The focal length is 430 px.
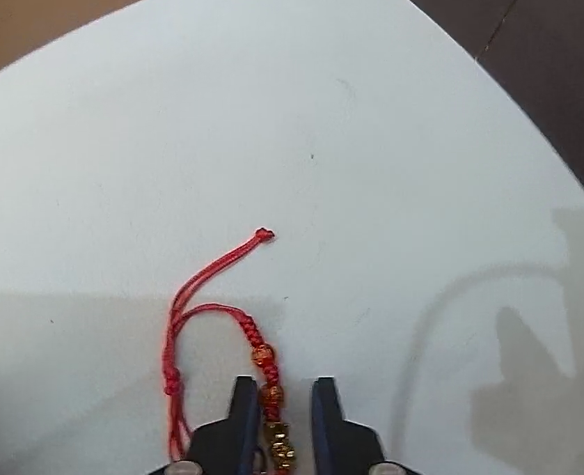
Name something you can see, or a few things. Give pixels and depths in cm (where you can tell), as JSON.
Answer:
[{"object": "white table", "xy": [209, 143], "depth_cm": 15.3}, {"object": "red cord bracelet", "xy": [209, 324]}]

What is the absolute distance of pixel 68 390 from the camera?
0.12m

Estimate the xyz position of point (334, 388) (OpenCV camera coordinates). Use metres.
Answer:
(0.012, 0.041, 0.112)

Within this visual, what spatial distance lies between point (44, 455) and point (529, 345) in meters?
0.17

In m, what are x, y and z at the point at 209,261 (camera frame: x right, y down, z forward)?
(-0.027, 0.008, 0.136)

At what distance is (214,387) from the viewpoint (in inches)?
4.77

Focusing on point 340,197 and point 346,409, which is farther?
point 340,197

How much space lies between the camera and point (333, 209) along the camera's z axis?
0.483ft

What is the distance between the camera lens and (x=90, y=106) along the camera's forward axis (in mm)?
156

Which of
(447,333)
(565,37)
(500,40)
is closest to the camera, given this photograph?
(447,333)

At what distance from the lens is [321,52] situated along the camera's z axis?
6.92 inches

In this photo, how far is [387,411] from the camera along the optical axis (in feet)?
0.40

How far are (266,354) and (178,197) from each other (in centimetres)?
6.1

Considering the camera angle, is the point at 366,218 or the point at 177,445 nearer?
the point at 177,445

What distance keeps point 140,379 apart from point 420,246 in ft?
0.34

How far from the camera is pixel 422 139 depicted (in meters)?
0.16

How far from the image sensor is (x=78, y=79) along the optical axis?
16.1 centimetres

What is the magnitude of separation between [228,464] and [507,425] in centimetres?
9.9
